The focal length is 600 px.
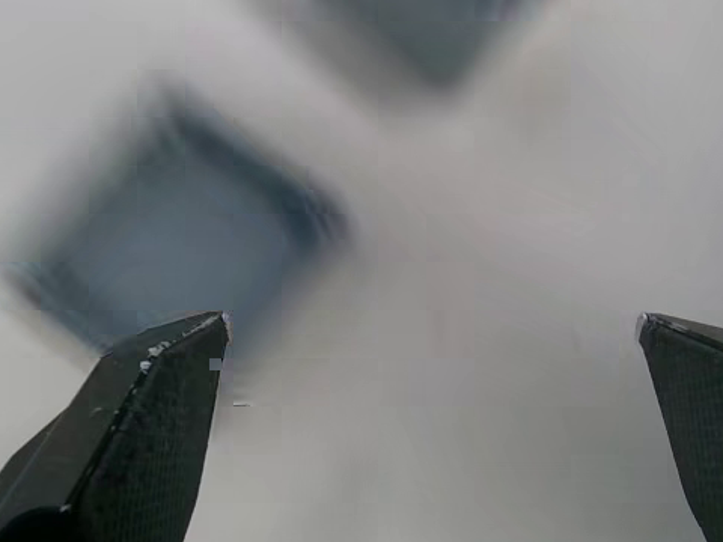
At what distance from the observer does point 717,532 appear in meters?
0.07

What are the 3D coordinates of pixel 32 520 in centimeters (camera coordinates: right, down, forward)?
(-3.0, 2.3, 5.4)

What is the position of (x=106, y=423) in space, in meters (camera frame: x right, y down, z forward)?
(-0.027, 0.016, 0.063)

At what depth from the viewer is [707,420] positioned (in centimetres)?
7.8

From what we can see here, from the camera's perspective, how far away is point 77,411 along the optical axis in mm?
65

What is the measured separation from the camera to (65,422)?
6.4cm

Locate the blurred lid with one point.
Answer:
(176, 249)

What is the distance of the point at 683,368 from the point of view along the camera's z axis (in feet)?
0.28

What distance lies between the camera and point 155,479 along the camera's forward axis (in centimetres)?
6.9

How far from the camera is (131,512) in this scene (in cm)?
6.3

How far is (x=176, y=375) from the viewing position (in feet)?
0.26
